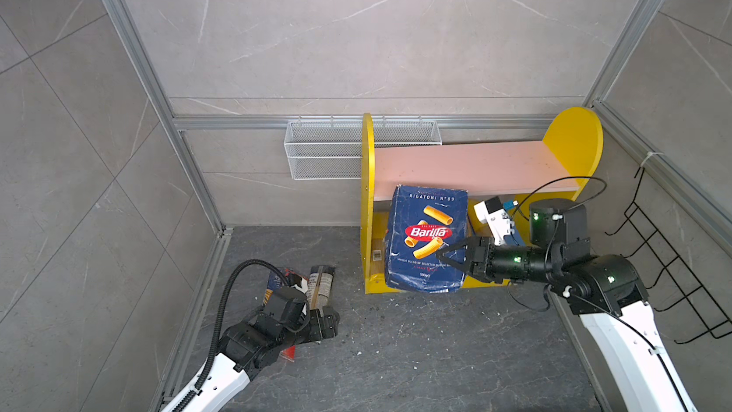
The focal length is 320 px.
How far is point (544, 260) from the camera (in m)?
0.45
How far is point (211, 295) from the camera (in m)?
1.04
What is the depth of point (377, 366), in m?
0.89
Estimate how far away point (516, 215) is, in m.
0.55
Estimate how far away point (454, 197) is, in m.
0.63
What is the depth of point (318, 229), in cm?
122.0
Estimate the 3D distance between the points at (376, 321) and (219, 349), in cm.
55.7
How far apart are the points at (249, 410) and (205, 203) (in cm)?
71.4
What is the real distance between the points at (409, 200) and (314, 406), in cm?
57.4
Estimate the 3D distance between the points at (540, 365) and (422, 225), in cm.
60.0
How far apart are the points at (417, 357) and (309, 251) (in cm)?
52.3
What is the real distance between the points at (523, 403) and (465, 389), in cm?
14.7
